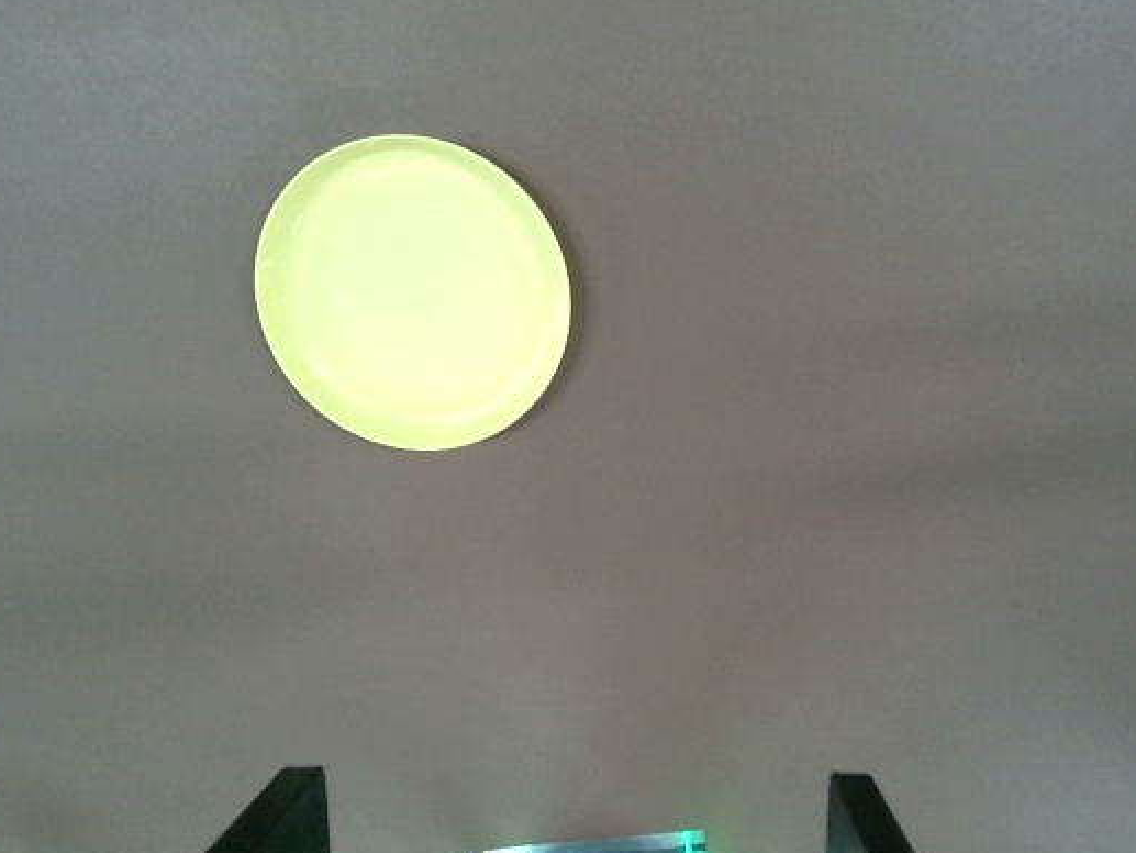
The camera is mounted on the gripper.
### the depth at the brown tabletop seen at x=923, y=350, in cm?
53.3

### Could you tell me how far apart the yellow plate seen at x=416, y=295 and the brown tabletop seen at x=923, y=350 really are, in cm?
31.4

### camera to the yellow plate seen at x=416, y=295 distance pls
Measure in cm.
50.9

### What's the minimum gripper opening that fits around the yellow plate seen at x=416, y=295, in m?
0.185

